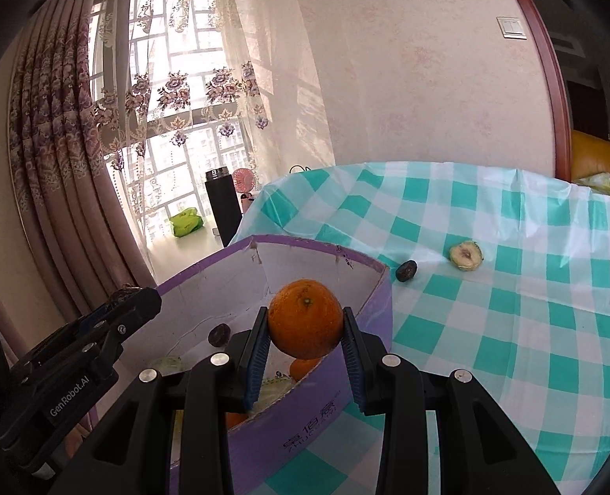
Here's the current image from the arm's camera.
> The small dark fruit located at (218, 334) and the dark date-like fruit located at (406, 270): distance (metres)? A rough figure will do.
Approximately 0.32 m.
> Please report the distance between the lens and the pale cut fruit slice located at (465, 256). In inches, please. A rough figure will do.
Approximately 14 in.
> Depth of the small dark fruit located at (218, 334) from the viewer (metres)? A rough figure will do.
Approximately 0.33 m.
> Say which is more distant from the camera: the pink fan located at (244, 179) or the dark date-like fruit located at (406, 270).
The pink fan.
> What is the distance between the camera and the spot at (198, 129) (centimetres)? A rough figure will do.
Approximately 94 cm.
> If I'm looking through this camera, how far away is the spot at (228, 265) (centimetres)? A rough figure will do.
Approximately 37 cm.
